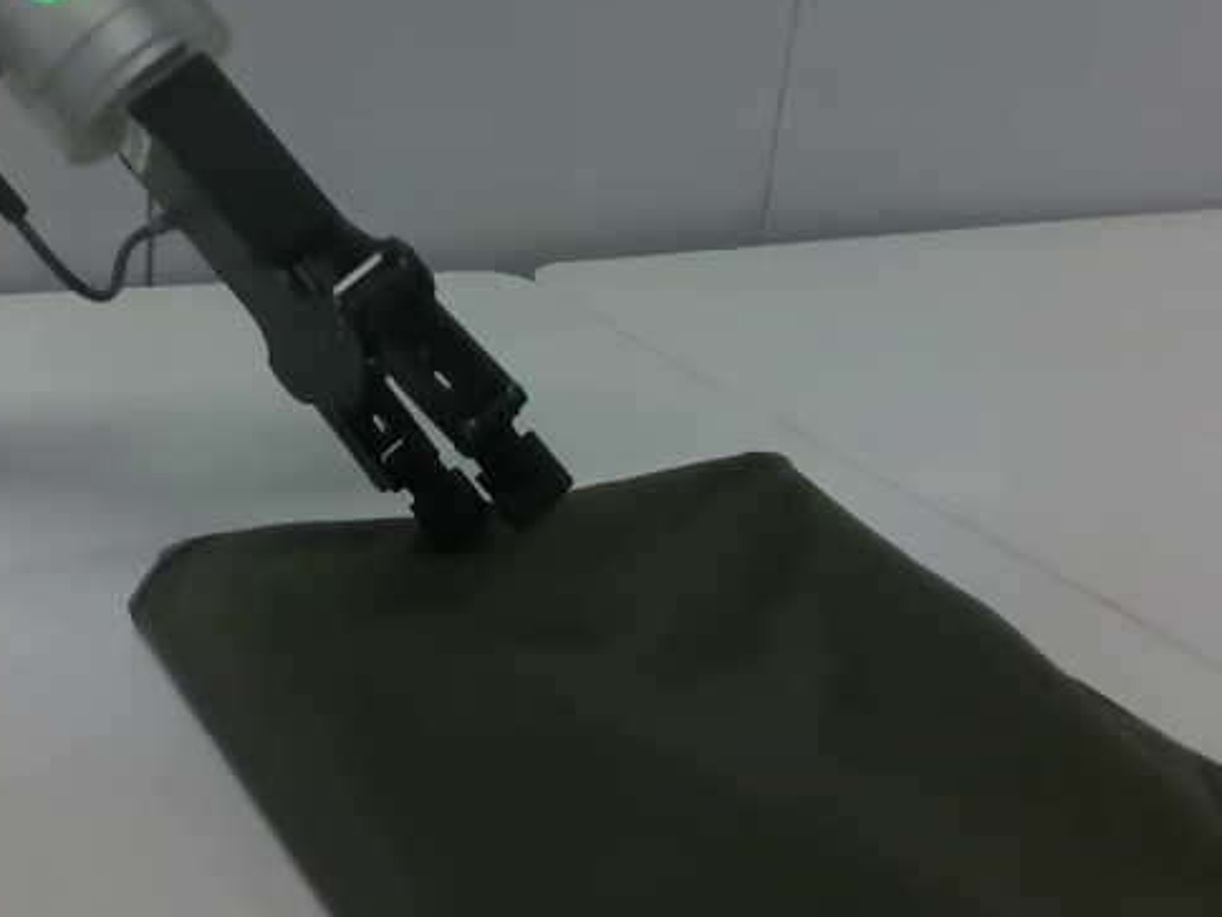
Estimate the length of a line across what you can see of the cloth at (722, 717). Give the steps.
Real size ~ 26.2 cm
Opposite edges: (200, 717), (1127, 717)
Apparent size = 1127 - 200 = 927 px
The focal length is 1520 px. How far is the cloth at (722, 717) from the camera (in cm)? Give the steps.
Distance from the camera = focal length * real size / apparent size = 1520 * 26.2 / 927 = 43.0 cm
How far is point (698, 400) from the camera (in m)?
0.683
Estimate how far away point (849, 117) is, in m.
0.966
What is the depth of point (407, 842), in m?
0.353
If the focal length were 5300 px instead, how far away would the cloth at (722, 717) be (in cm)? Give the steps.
Distance from the camera = focal length * real size / apparent size = 5300 * 26.2 / 927 = 149.8 cm
